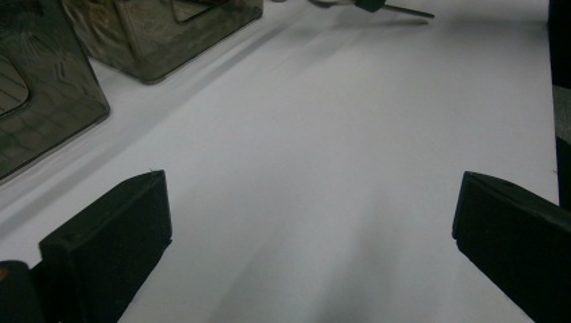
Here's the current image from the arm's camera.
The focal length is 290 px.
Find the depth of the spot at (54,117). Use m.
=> 0.160 m
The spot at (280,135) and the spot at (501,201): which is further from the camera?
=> the spot at (280,135)
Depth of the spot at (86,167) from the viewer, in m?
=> 0.162 m
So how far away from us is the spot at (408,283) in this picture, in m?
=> 0.132 m
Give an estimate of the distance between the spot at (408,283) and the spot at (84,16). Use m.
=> 0.254 m
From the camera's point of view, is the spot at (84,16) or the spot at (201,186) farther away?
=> the spot at (84,16)
